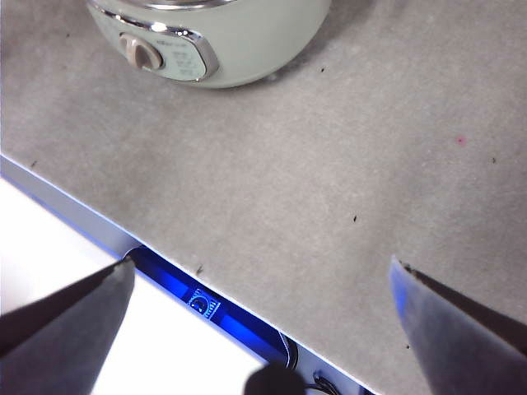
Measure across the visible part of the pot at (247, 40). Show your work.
Physical size: about 18.5 cm
Opposite edges: (111, 44), (306, 44)
Size in pixels = 306 - 111 = 195 px
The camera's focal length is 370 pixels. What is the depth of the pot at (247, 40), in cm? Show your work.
Distance = focal length * physical size / size in pixels = 370 * 18.5 / 195 = 35.1 cm
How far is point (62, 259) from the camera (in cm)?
38.0
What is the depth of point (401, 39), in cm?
40.3
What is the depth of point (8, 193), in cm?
40.1
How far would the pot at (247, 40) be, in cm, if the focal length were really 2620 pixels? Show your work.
Distance = focal length * physical size / size in pixels = 2620 * 18.5 / 195 = 248.6 cm
